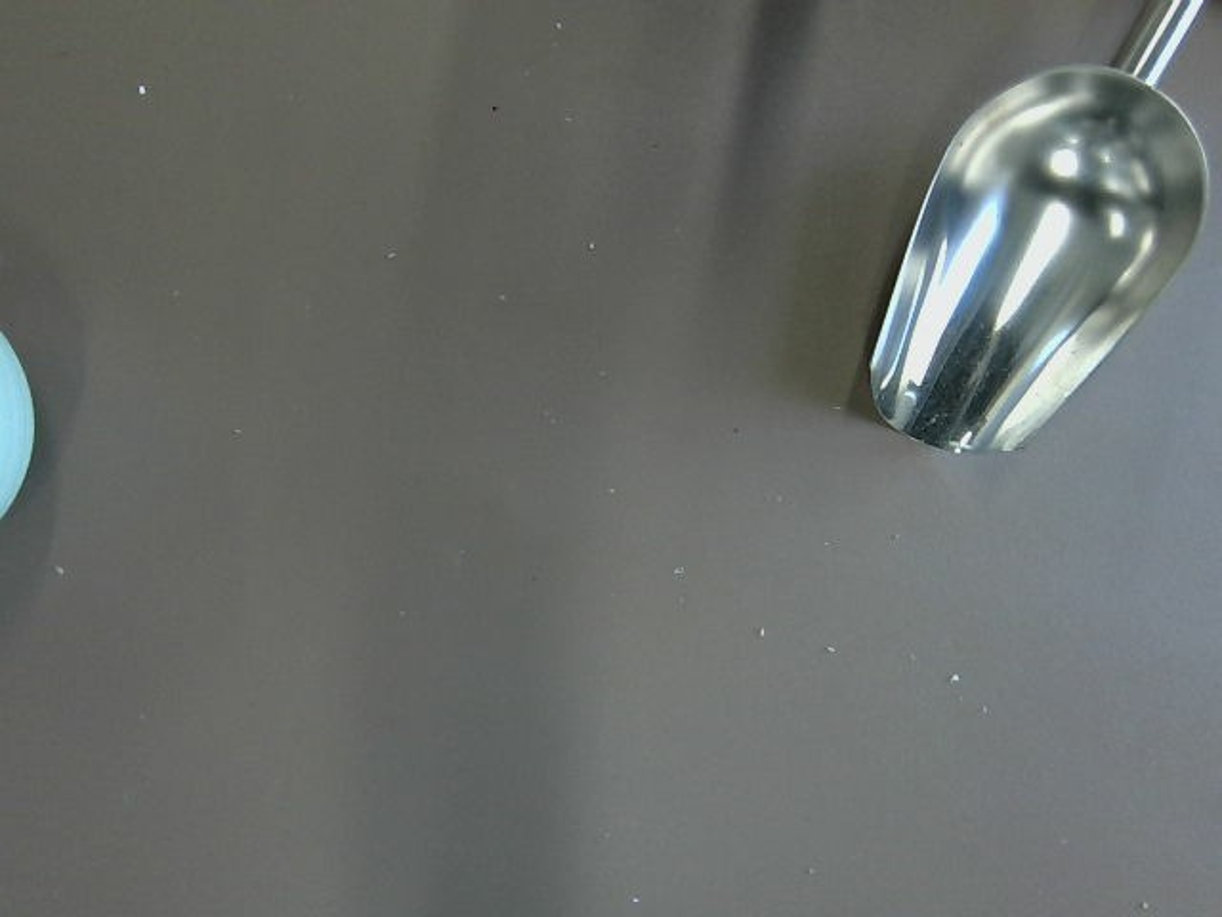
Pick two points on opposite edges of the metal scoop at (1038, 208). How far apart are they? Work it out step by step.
Actual size: about 9.9 cm
Opposite edges: (952, 139), (1152, 299)
Apparent size = sqrt((1152 - 952)^2 + (299 - 139)^2) = 256 px
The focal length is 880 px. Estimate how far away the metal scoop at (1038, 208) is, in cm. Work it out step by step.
Depth = focal length * actual size / apparent size = 880 * 9.9 / 256 = 34.0 cm
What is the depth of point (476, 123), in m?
0.373
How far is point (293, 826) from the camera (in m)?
0.372
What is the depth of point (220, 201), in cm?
37.3
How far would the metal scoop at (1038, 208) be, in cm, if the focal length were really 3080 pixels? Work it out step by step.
Depth = focal length * actual size / apparent size = 3080 * 9.9 / 256 = 119.1 cm
